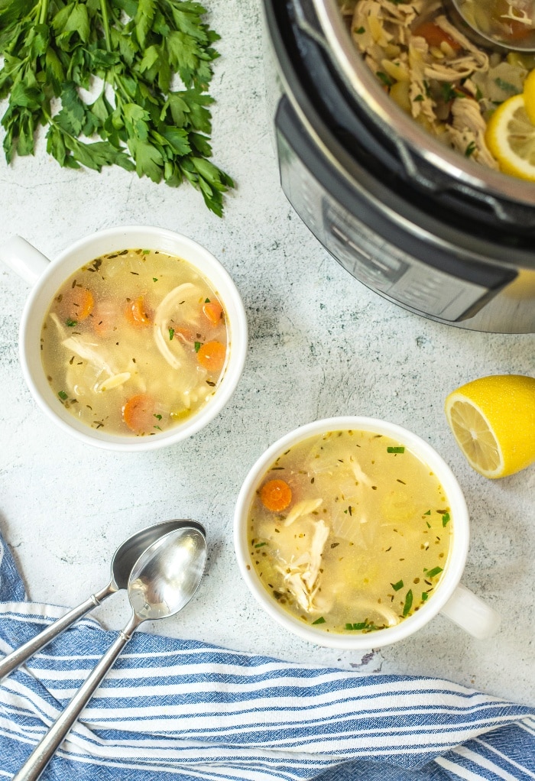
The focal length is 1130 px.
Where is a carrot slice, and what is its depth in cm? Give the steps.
Pixel: (436, 36)
Opposite edges: (416, 27), (461, 47)
Span in pixels = sqrt((461 - 416)^2 + (47 - 27)^2) = 49 px
Actual span ≈ 2.3 cm
Distance = focal length * actual span / span in pixels = 1130 * 2.3 / 49 = 53.0 cm
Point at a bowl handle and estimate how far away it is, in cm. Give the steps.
Pixel: (471, 613)
Opposite edges: (450, 597), (496, 631)
Span in pixels = sqrt((496 - 450)^2 + (631 - 597)^2) = 57 px
Actual span ≈ 3.0 cm
Distance = focal length * actual span / span in pixels = 1130 * 3.0 / 57 = 59.5 cm
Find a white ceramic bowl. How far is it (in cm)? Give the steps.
Pixel: (452, 573)
Opposite edges: (251, 470), (497, 625)
Span in pixels = sqrt((497 - 251)^2 + (625 - 470)^2) = 291 px
Actual span ≈ 15.1 cm
Distance = focal length * actual span / span in pixels = 1130 * 15.1 / 291 = 58.6 cm
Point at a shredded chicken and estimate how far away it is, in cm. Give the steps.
Pixel: (307, 570)
Opposite edges: (299, 604), (320, 520)
Span in pixels = sqrt((320 - 299)^2 + (604 - 520)^2) = 87 px
Actual span ≈ 4.7 cm
Distance = focal length * actual span / span in pixels = 1130 * 4.7 / 87 = 61.0 cm
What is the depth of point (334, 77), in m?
0.47
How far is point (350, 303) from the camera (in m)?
0.65
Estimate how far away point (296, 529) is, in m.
0.60
